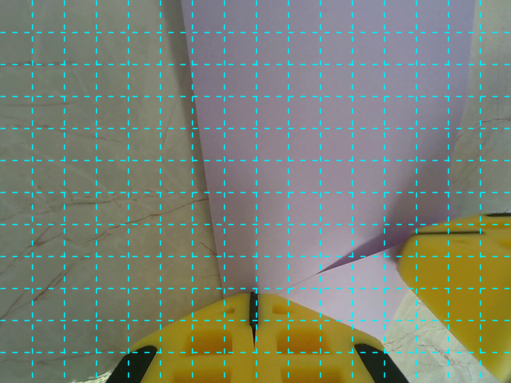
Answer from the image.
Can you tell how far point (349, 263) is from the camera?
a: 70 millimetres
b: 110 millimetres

b

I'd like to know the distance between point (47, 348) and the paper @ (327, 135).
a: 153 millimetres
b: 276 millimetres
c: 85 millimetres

c

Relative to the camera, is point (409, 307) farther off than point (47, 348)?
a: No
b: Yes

b

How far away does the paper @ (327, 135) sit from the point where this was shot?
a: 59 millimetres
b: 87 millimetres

b

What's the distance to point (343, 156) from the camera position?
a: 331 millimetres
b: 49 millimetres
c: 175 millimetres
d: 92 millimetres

d

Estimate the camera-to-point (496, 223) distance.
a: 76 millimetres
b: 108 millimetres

b

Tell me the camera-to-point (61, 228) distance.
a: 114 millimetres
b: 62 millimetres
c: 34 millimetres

b

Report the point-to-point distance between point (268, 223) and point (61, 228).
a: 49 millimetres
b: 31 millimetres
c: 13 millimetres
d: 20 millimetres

a

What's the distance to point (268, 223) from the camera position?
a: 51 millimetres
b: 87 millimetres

b

